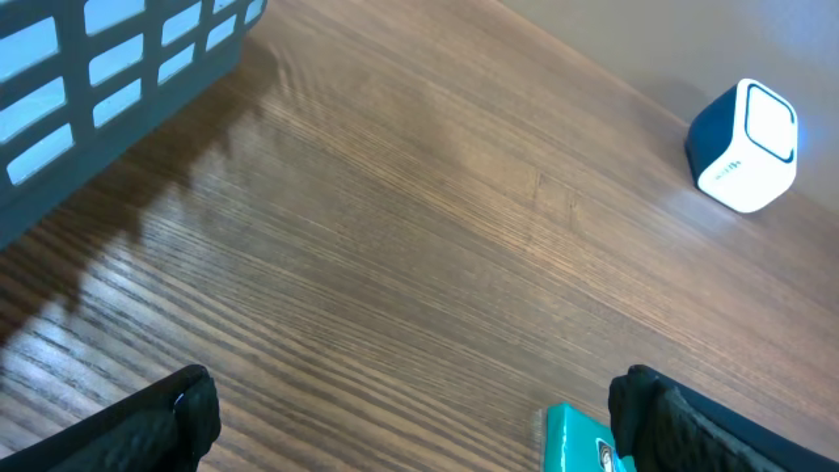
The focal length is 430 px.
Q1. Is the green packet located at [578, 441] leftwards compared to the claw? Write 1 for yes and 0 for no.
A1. 0

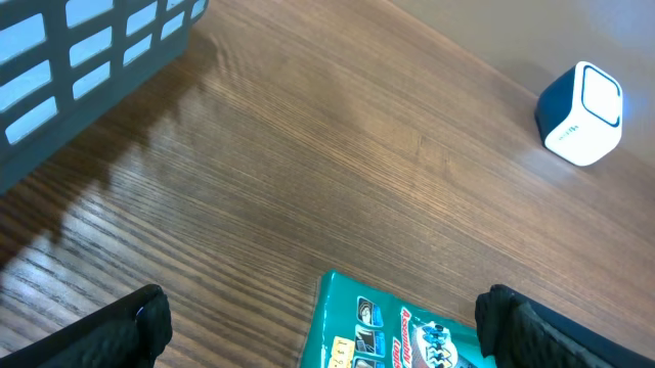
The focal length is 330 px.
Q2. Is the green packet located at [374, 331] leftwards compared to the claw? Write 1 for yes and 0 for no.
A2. 0

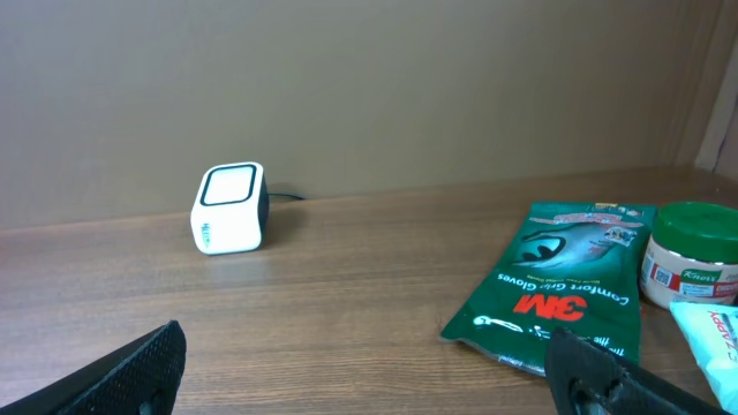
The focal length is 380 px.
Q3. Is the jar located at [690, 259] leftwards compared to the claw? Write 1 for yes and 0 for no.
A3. 0

